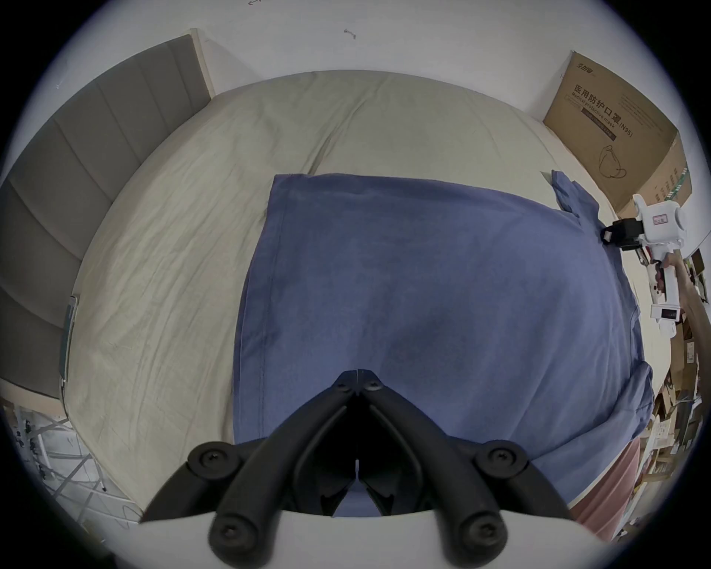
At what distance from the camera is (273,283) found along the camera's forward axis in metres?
0.16

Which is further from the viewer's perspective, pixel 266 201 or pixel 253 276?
pixel 266 201

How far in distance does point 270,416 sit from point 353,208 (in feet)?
0.61

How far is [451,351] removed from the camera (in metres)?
0.14

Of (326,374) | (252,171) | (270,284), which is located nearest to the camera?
(326,374)

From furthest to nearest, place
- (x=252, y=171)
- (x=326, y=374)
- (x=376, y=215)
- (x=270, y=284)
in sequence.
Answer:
(x=252, y=171), (x=376, y=215), (x=270, y=284), (x=326, y=374)

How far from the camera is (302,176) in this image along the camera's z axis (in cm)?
20.8

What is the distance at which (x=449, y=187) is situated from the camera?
0.685 feet

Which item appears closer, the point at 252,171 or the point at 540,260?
the point at 540,260

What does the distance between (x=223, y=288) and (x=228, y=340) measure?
0.05 m

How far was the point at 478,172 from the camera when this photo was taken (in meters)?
0.23

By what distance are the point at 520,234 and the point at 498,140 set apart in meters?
0.27

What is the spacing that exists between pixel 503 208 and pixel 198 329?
34.7 cm

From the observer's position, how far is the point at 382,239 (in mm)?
177

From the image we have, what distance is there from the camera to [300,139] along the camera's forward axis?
25.1 cm

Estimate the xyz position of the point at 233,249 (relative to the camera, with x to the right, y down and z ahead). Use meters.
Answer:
(-0.114, -0.033, 0.175)

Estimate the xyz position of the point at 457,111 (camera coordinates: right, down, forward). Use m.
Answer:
(0.232, -0.398, 0.336)

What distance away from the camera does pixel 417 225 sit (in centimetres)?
18.5

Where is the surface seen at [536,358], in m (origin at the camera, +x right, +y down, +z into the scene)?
(0.164, 0.067, 0.138)

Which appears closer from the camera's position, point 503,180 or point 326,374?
point 326,374

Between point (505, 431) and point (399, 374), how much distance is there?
0.11m

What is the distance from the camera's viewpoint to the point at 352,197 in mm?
197

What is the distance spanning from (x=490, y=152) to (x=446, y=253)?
0.859 feet
